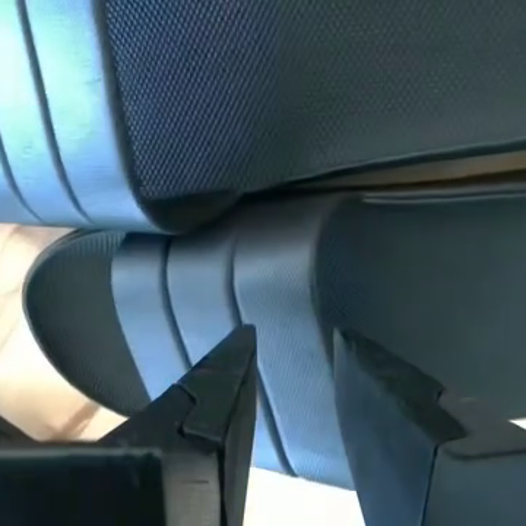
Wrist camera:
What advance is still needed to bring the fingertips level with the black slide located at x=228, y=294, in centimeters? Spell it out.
Three centimetres

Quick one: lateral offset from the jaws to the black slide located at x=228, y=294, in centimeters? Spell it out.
Left two centimetres

